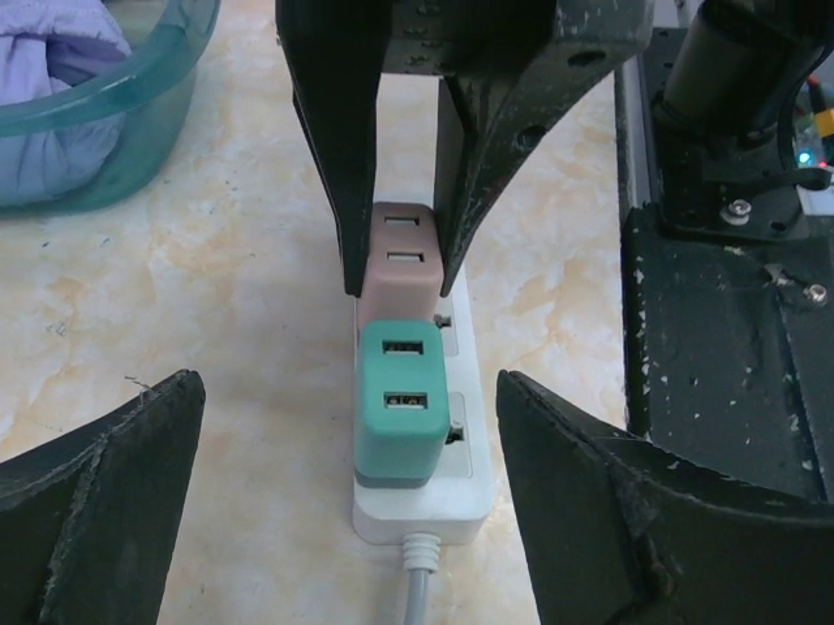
fingertip-to-white power strip at (442, 508) distance: 7 cm
the teal plug left-right relation to gripper: Right
